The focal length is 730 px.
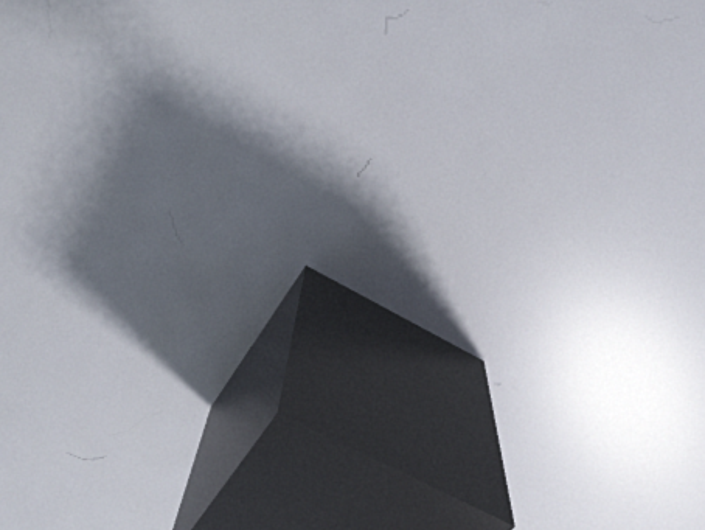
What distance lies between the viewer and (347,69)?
0.154 meters

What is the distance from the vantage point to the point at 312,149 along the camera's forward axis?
6.45 inches

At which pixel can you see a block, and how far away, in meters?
[351, 454], 0.137 meters

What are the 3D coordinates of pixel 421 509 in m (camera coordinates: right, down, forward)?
(0.013, 0.048, 0.143)

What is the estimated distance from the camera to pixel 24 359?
0.197 meters

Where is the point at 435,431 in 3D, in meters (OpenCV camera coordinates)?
(0.018, 0.035, 0.155)

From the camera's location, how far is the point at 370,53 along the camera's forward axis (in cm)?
15.3

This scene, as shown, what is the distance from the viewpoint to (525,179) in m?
0.165

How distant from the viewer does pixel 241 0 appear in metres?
0.148

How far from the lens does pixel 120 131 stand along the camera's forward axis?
16.3cm

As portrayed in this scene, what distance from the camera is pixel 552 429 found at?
0.202 meters
